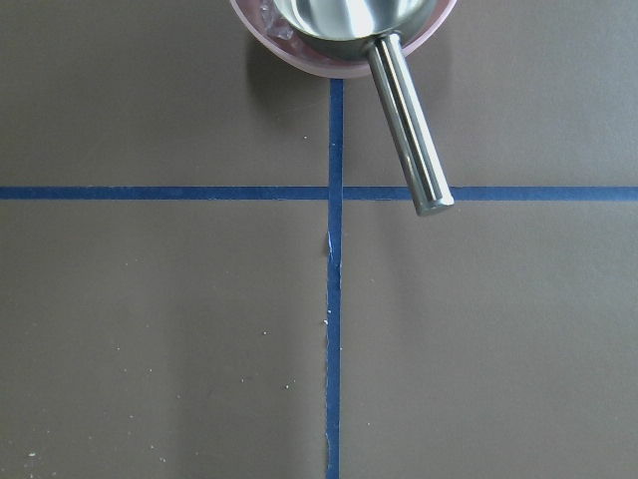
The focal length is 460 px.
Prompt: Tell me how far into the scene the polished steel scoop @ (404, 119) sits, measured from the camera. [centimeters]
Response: Its depth is about 23 cm.

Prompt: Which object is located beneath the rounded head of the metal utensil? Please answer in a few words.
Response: A pink bowl

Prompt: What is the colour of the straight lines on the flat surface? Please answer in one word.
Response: Blue

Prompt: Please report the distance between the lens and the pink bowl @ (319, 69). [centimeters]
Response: Maybe 28 cm.

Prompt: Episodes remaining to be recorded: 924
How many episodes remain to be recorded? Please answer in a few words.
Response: 924 episodes

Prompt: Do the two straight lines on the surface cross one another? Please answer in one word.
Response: Yes

